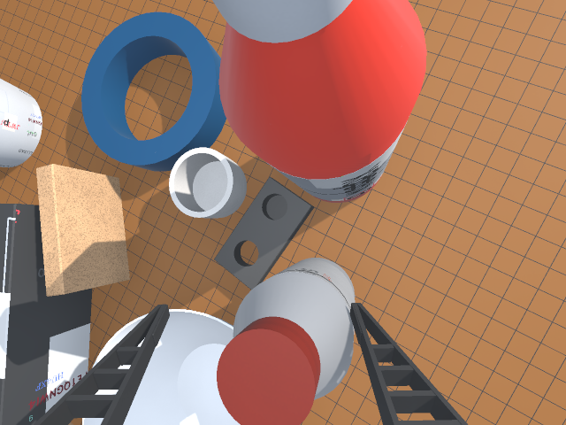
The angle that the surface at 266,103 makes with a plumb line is 29 deg.
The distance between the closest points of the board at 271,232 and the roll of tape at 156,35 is 5.5 cm.
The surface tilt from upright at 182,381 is 89 deg.
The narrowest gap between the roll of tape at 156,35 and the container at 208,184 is 0.5 cm.
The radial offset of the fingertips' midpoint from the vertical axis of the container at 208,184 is 8.8 cm.
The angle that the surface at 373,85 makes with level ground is 61 deg.
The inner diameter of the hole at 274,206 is 1.8 cm.
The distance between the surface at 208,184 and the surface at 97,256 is 9.1 cm.
